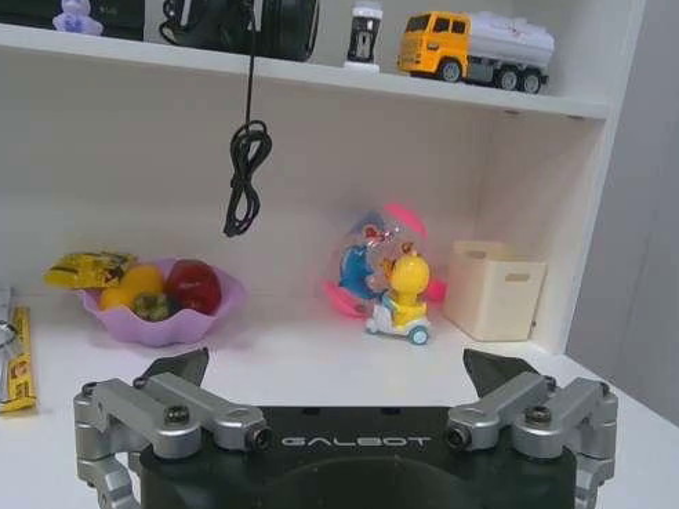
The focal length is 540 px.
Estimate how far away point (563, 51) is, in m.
0.75
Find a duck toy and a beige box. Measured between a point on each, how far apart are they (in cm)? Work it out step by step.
Duck toy: pixel (399, 294), depth: about 73.5 cm
Beige box: pixel (493, 291), depth: about 74.4 cm
Difference across the image: about 13.1 cm
Depth difference = 74.4 - 73.5 = 0.9 cm
Straight-line distance = sqrt(difference across the image^2 + depth difference^2) = sqrt(13.1^2 + 0.9^2) = 13.1 cm
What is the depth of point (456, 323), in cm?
81.8
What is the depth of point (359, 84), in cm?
57.8
